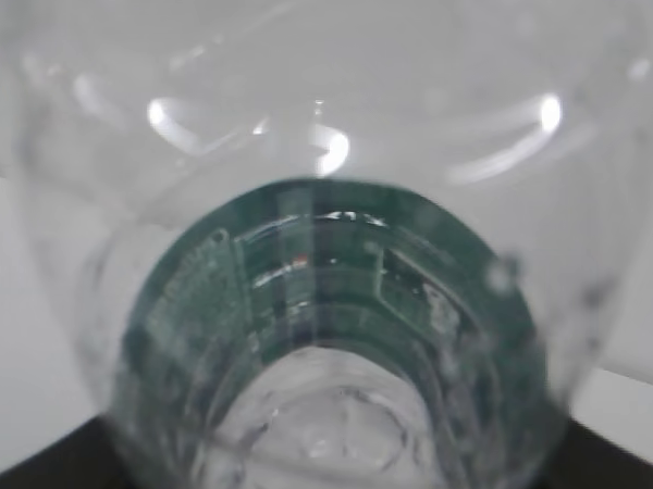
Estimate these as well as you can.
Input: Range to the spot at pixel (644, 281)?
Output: 0.445 meters
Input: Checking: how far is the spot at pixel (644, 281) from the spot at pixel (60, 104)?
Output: 0.509 meters
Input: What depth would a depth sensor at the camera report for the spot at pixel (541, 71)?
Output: 0.394 meters
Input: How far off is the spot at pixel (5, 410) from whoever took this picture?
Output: 0.302 meters
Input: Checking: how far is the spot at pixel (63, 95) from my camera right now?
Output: 0.448 meters
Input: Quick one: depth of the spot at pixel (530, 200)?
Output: 0.431 meters
